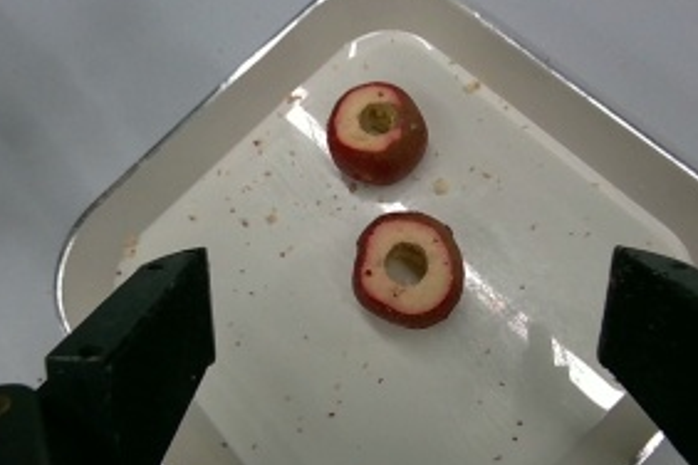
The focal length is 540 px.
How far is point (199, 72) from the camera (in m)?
0.192
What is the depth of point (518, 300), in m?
0.149
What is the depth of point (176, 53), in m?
0.197
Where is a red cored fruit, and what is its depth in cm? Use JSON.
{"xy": [407, 273], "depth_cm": 14.2}
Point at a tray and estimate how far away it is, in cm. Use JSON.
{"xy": [372, 429], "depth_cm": 14.6}
